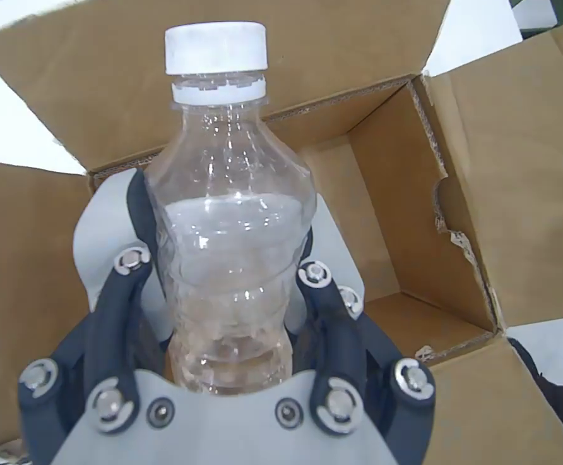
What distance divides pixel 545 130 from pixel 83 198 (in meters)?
0.365

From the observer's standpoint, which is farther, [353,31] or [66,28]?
[353,31]

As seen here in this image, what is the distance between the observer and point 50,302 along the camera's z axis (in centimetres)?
16.6

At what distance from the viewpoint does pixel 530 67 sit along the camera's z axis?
0.241 metres

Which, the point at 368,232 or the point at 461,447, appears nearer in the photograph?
the point at 461,447

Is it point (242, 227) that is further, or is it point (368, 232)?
point (368, 232)

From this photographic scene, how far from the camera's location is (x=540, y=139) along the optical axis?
0.250 metres

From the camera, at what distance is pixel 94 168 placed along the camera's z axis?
22.8cm

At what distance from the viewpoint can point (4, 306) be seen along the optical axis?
0.138m

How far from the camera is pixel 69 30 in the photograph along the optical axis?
13.5 centimetres

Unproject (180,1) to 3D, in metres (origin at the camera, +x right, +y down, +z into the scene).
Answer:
(-0.054, -0.128, 0.147)

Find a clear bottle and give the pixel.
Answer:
[228, 165]

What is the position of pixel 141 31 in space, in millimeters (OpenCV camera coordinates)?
(-80, -116, 151)

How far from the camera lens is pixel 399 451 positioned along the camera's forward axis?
7.1 centimetres

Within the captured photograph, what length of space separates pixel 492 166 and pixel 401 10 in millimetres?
146

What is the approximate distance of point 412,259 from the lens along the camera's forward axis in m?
0.378

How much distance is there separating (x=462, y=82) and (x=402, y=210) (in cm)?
14.3

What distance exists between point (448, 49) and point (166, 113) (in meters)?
0.448
